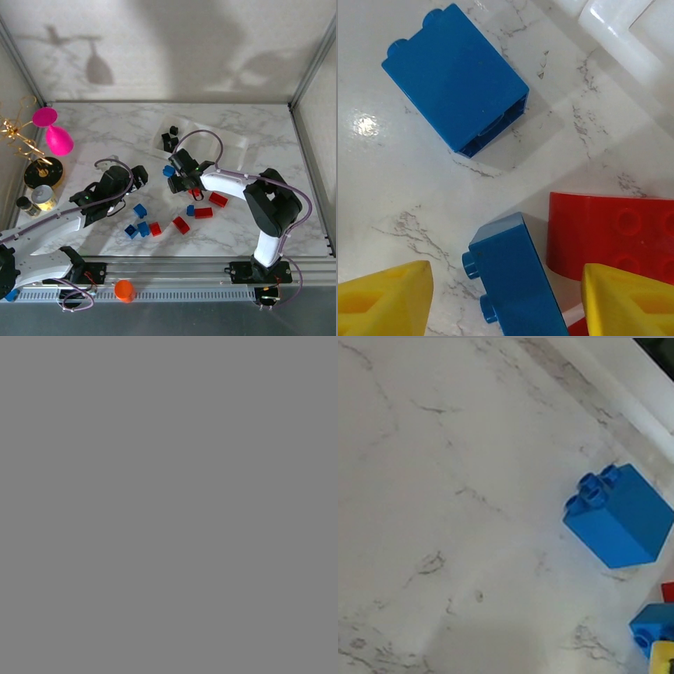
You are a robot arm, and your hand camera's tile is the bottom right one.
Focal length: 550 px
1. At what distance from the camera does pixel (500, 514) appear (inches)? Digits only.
10.2
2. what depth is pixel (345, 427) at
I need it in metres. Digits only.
0.225
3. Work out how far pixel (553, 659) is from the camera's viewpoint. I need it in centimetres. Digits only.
26.0
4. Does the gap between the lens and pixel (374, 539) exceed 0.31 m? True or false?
False
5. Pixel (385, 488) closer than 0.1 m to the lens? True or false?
False
